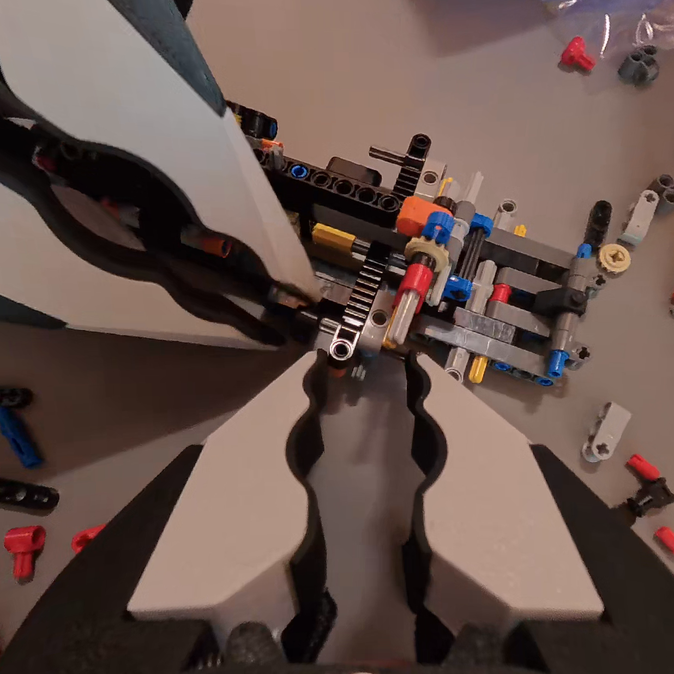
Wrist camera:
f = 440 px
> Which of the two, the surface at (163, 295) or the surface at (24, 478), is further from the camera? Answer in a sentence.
Of the surface at (163, 295) and the surface at (24, 478), the more distant from the viewpoint is the surface at (24, 478).
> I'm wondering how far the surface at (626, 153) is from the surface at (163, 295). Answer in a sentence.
A straight line from the surface at (163, 295) to the surface at (626, 153) would be 206 mm long.
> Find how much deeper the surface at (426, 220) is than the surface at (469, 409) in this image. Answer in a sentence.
Subtracting the depth of the surface at (469, 409) from that of the surface at (426, 220) gives 30 mm.
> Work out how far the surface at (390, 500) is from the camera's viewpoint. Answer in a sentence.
Relative to the camera, the surface at (390, 500) sits at a depth of 147 mm.
